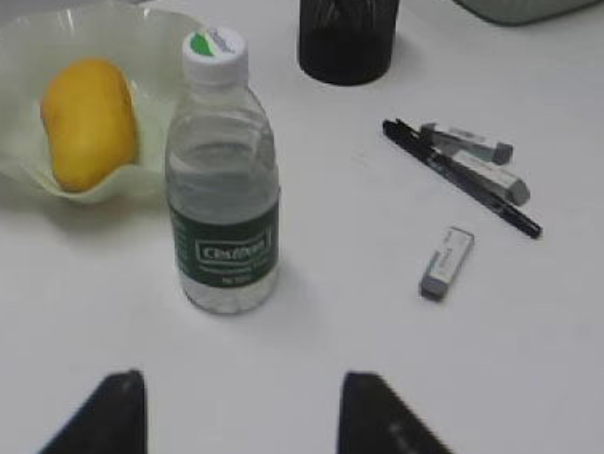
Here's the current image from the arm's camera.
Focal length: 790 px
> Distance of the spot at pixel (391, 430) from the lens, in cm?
9.9 centimetres
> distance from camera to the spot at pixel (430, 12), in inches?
27.9 inches
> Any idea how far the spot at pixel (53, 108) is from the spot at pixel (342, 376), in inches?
10.4 inches
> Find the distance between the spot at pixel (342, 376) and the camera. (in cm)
43.5 centimetres
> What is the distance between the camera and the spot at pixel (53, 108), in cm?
52.2 centimetres
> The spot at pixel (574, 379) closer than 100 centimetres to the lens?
yep
